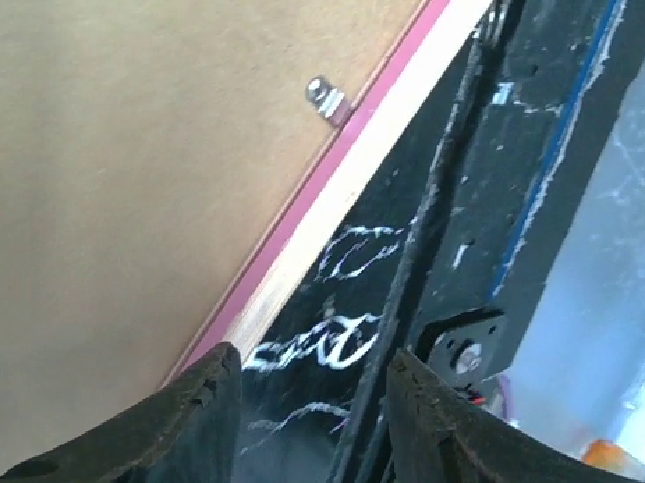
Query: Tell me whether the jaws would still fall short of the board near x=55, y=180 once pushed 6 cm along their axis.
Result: No
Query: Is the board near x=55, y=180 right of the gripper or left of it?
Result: Left
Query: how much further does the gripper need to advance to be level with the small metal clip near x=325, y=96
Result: 7.4 cm
